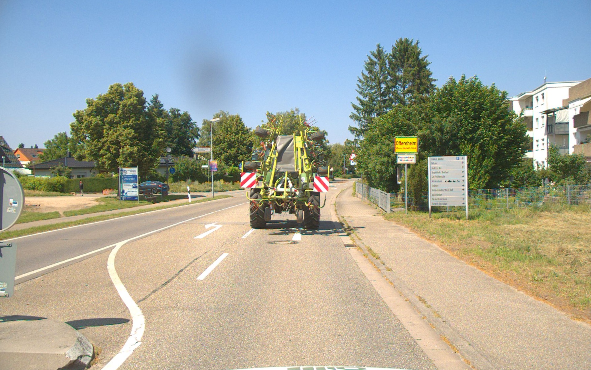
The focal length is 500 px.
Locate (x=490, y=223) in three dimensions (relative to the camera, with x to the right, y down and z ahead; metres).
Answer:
(6.69, 1.38, 17.53)

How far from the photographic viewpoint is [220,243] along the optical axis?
12.5 m

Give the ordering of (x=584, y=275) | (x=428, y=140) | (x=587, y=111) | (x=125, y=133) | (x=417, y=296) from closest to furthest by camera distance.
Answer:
(x=417, y=296), (x=584, y=275), (x=428, y=140), (x=125, y=133), (x=587, y=111)

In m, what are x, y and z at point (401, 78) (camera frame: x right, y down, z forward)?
(13.23, -12.88, 64.95)

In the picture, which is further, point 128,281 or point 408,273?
point 408,273

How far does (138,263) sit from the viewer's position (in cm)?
944

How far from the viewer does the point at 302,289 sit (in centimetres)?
731

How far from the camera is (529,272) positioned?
7622 millimetres

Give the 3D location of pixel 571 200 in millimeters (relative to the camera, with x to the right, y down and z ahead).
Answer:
(11702, 768, 21469)

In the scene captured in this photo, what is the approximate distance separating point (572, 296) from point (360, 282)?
2961 millimetres

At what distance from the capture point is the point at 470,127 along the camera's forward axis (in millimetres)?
24587

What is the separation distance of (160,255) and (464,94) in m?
18.8

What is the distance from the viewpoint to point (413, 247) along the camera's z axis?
1132 cm

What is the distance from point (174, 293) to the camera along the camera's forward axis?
275 inches

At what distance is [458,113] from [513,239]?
14162mm

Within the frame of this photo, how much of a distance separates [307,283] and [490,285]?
106 inches

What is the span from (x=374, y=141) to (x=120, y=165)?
2362 cm

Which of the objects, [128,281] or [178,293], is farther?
[128,281]

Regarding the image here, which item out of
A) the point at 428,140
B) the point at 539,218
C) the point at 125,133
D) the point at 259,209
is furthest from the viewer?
the point at 125,133

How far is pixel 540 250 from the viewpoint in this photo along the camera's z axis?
392 inches

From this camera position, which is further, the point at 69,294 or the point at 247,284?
the point at 247,284

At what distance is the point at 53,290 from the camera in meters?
7.01

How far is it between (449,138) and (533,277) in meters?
18.1
